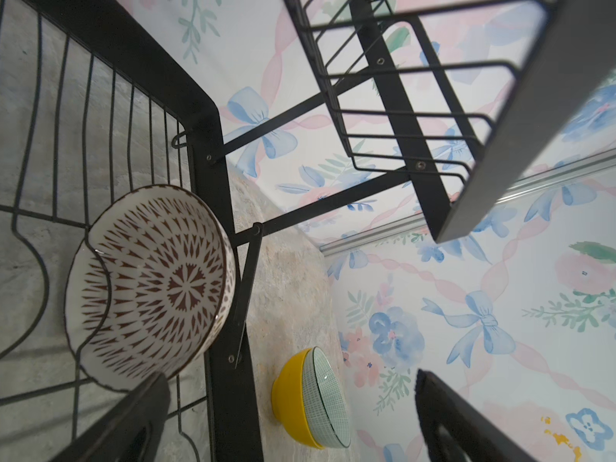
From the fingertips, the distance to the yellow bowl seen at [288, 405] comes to 0.255 meters.
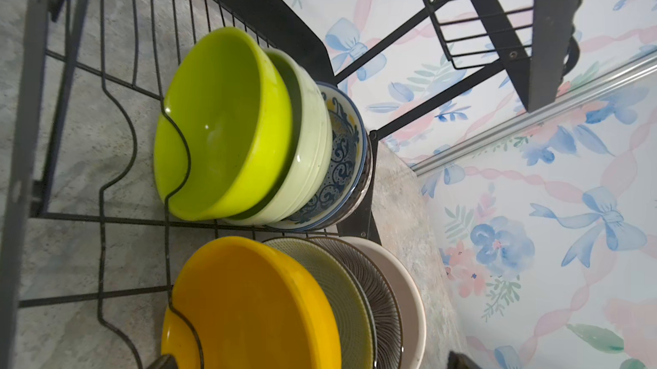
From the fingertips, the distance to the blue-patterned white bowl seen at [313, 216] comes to 0.122 meters.
